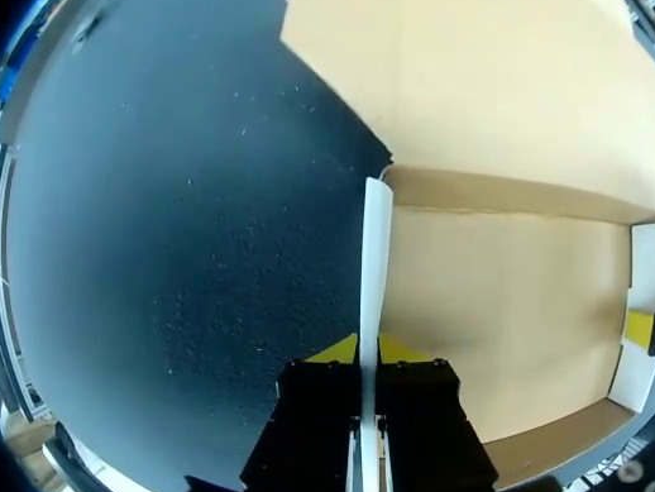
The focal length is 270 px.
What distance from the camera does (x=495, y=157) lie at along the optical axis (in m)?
0.11

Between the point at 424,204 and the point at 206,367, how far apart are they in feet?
0.45

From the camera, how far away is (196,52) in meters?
0.13

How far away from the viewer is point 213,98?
0.408 ft

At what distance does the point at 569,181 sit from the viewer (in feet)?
0.34

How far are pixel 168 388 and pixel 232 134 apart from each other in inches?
5.96

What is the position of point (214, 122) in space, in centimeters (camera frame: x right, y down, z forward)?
(-6.3, -6.5, 12.3)

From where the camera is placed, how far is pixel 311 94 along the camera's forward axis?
0.12 meters

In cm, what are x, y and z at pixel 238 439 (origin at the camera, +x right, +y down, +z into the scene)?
(-5.8, 11.3, 12.1)

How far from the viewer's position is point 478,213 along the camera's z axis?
0.11m

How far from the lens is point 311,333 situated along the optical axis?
0.378 feet

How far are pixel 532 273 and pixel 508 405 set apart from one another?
7.8 cm

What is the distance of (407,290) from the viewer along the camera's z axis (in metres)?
0.11

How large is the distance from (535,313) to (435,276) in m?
0.06

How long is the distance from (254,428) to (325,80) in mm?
188

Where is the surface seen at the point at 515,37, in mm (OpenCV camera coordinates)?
(123, -148, 106)

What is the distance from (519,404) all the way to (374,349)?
0.11 meters

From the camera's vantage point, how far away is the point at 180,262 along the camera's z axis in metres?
0.12
